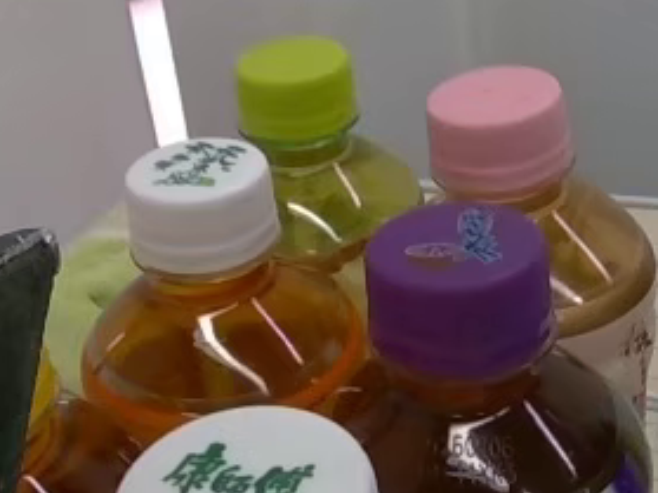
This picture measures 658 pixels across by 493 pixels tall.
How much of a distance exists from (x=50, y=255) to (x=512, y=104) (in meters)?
0.129

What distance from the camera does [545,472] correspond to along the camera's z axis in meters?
0.161

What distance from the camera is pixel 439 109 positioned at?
20.7 centimetres

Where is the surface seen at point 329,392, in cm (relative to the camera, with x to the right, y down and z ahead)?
(0.0, 3.0, 19.5)

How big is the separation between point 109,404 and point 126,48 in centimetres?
81.1

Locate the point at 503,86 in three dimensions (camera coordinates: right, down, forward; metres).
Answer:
(0.040, -0.037, 0.213)

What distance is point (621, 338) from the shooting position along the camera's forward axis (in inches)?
8.43

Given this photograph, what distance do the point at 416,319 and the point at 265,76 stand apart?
0.355 ft

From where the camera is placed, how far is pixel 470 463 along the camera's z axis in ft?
0.526

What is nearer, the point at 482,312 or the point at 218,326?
the point at 482,312

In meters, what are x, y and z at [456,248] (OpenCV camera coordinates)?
(0.021, 0.000, 0.157)

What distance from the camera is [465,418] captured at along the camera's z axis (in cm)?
16.2

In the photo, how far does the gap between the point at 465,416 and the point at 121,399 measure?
0.073m

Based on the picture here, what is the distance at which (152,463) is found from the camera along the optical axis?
0.116m

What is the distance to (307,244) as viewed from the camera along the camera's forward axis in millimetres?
247

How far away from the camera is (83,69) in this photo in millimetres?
899

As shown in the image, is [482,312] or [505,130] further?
[505,130]

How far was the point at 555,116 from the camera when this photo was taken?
0.205 meters

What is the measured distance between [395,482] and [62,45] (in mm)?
786

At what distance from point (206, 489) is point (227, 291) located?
0.085m
